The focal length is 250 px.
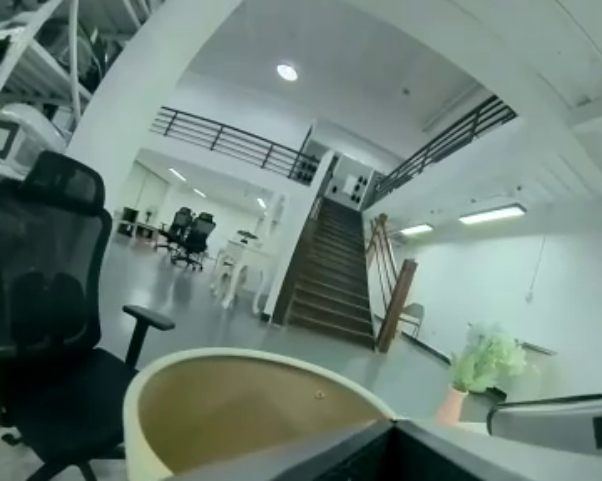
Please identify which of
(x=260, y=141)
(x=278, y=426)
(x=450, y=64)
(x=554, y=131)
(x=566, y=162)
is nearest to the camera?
(x=278, y=426)

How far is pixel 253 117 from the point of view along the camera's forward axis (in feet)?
20.427

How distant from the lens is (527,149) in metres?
1.654

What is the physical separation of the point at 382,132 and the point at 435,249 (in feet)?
10.129

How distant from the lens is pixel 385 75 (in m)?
4.607

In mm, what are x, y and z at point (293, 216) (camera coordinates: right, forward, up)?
(-93, 3176, 291)

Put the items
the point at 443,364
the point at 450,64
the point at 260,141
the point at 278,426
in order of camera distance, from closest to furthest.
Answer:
the point at 278,426, the point at 443,364, the point at 450,64, the point at 260,141

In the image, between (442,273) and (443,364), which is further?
(442,273)

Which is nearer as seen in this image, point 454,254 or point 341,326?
point 341,326

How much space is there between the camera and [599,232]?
140.5 cm

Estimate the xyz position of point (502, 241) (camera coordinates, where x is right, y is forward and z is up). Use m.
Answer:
(2.693, 2.743, 0.109)

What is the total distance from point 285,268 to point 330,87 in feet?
15.198

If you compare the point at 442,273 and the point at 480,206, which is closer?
the point at 480,206

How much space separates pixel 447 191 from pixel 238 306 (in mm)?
3139

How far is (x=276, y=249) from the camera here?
3.142 metres

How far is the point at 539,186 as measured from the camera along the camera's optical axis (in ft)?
6.816

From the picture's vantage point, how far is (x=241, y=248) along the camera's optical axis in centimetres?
301.4

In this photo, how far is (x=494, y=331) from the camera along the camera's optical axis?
36.7 centimetres

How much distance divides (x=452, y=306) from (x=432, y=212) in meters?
1.672

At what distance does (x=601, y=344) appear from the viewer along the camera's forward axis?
39.61 inches

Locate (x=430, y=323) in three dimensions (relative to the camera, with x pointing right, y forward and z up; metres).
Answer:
(2.049, 3.534, -1.316)

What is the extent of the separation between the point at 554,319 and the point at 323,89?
20.207 ft

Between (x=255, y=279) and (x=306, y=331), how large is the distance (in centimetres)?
110.9
